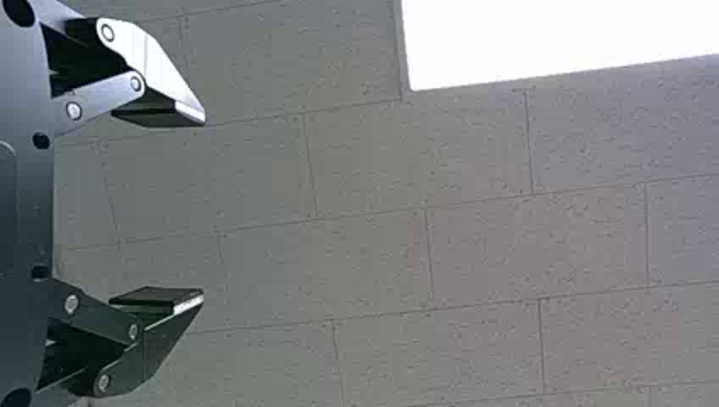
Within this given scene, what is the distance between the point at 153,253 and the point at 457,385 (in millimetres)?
973

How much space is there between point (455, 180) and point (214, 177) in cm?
66.9

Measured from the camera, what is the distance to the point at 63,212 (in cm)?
105.3

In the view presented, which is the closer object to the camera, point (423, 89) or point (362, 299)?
point (423, 89)

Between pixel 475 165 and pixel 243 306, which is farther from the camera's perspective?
pixel 243 306

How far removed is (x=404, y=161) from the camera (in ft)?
3.275

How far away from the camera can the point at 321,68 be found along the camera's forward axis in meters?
0.974

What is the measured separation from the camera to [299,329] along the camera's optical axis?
1074mm

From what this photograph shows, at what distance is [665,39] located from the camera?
3.066 feet

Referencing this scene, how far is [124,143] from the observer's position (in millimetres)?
1021

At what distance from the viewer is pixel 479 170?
0.993m

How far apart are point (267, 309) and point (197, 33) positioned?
0.790m

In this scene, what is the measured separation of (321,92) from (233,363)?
0.837m

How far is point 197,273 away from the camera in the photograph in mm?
1064

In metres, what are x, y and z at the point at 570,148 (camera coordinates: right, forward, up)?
(0.569, 0.976, 0.154)

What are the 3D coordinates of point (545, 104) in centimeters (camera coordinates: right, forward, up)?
(49.3, 96.2, 26.9)

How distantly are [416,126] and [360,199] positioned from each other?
249 mm

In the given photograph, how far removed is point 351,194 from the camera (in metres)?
1.016

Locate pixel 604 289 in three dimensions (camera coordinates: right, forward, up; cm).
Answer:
(69.3, 102.3, -23.5)

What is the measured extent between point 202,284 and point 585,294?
1.100m

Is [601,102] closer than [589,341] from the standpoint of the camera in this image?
Yes
